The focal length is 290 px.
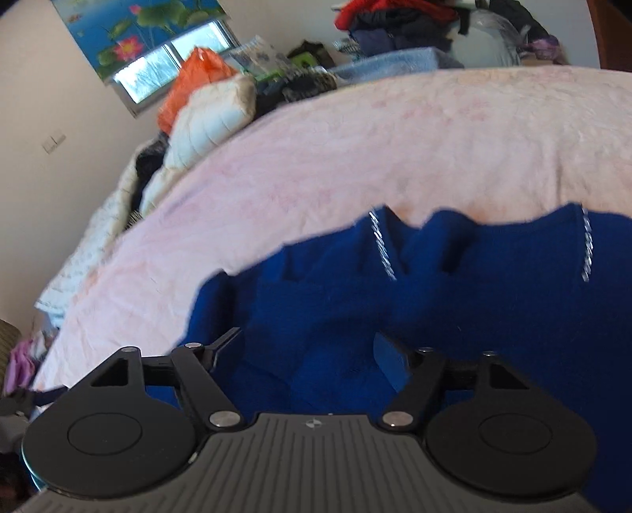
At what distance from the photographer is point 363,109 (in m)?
0.48

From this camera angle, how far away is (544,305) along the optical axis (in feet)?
0.44

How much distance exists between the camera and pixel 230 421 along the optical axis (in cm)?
5.5

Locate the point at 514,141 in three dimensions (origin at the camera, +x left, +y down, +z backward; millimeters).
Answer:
(-225, -138, -252)

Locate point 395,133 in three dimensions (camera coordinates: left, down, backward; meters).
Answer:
(-0.115, -0.181, -0.368)

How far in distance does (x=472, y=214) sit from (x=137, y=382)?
252mm

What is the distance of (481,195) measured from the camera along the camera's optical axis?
229 millimetres

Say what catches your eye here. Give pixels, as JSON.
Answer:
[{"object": "garment", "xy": [395, 308]}]

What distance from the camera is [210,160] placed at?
0.69m

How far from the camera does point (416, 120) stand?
37.2cm

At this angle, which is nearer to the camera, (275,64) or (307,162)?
(307,162)

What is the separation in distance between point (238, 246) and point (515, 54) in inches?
73.19

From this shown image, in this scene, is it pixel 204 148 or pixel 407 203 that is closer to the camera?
pixel 407 203

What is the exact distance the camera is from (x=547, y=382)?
4.20 inches

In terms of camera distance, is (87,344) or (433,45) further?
(433,45)

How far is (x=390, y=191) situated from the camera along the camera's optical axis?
0.954ft

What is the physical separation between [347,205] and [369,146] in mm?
123

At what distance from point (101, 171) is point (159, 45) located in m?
1.07
